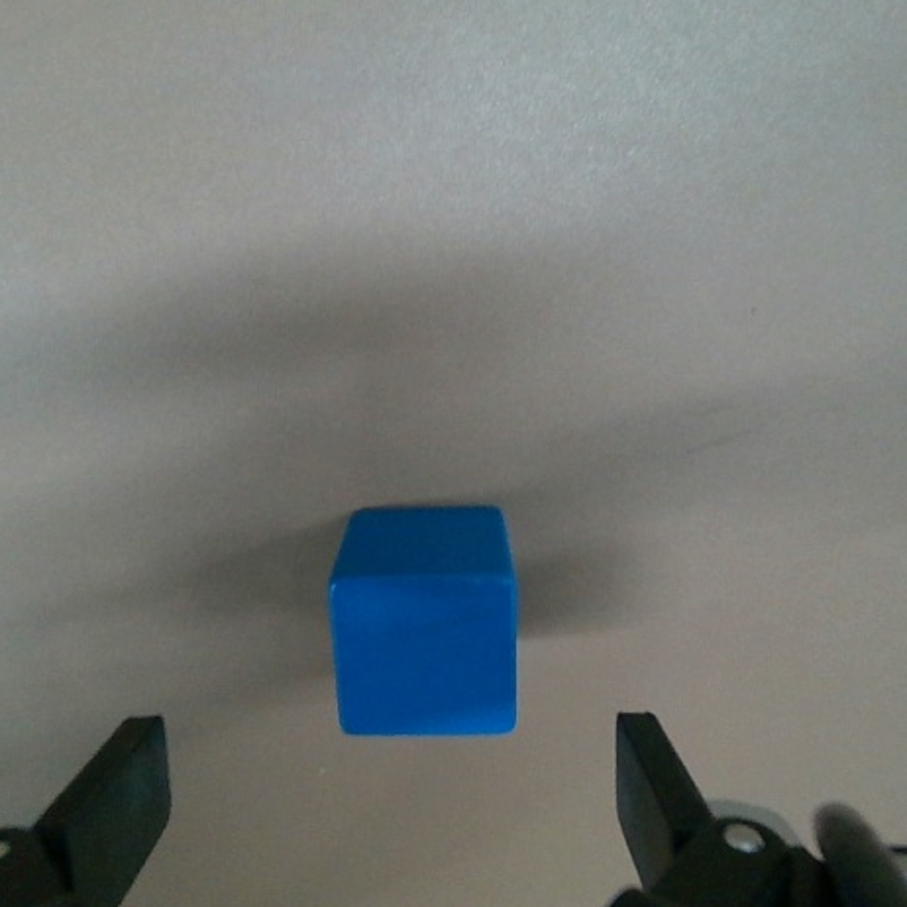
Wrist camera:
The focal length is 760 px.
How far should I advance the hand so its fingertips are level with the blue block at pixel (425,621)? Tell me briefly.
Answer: 0.036 m forward.
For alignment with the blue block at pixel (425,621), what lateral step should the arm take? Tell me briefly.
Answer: For the blue block at pixel (425,621): 0.007 m to the right.
